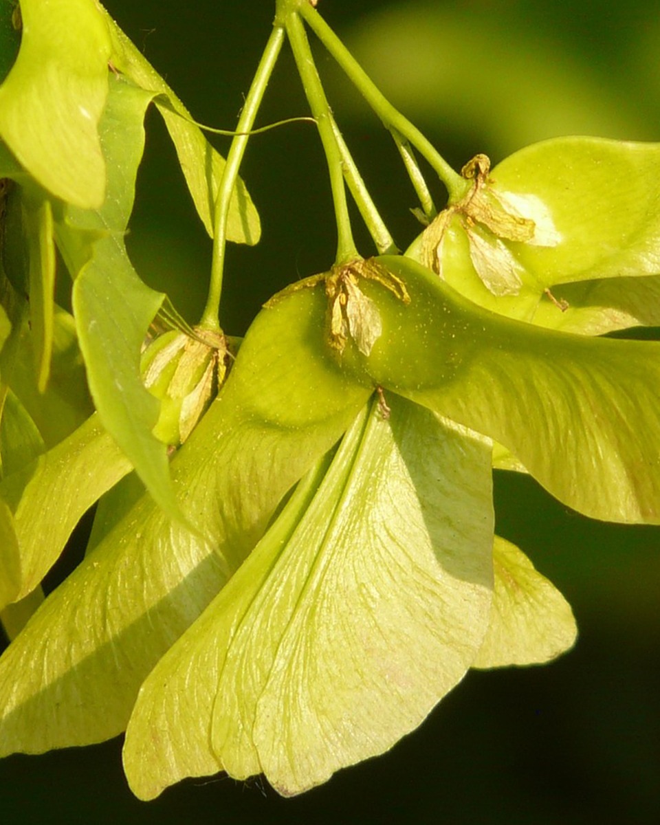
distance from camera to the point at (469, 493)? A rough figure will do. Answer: I'd estimate 12 centimetres.
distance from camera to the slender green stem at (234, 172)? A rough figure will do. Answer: I'd estimate 13 centimetres.
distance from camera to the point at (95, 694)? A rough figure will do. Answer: I'd estimate 12 centimetres.
